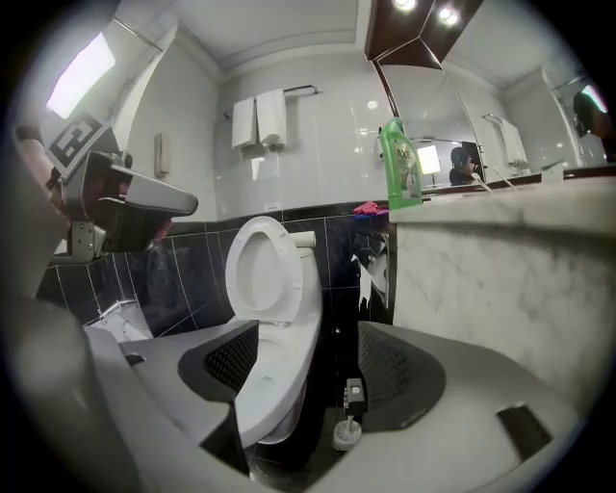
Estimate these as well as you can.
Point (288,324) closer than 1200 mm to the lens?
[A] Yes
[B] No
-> [A] Yes
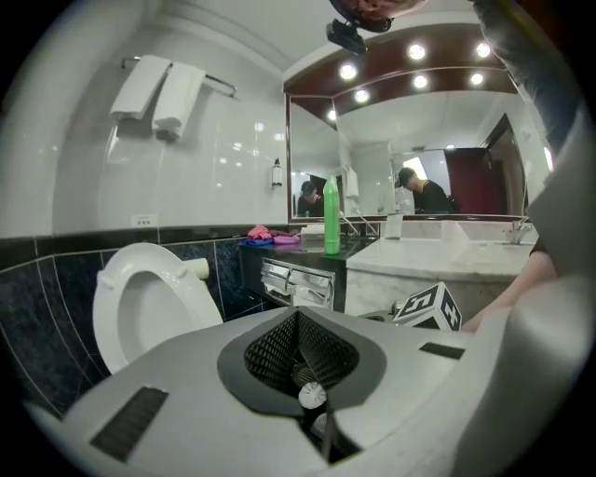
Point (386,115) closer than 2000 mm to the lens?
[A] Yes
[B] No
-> [A] Yes
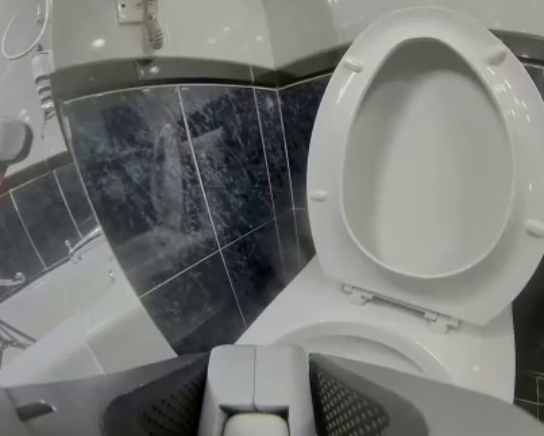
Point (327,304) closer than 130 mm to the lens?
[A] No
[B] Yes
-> [A] No
